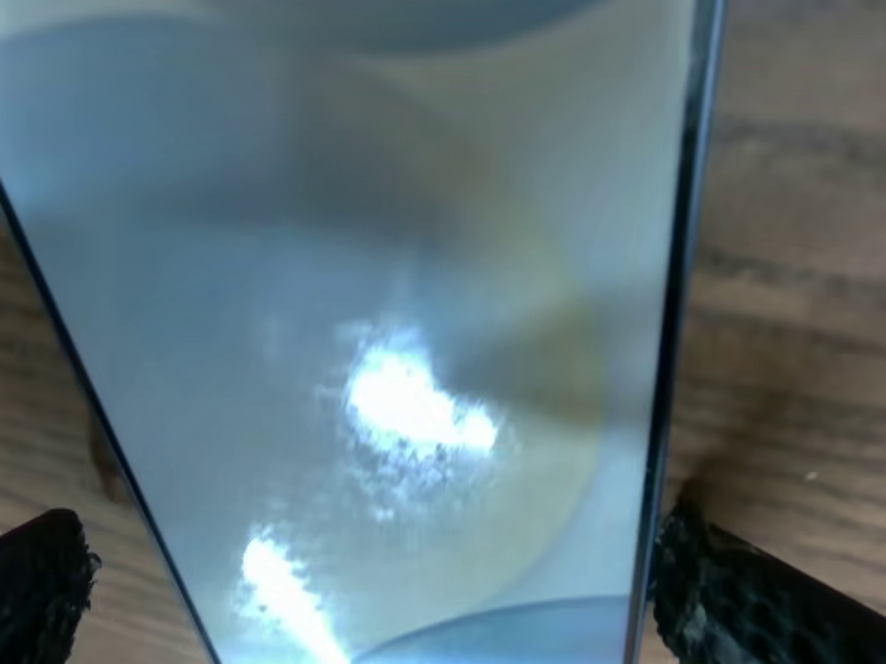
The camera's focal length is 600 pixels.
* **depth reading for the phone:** 7.2 centimetres.
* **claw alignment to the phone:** 0.3 centimetres to the left and 5.5 centimetres up.
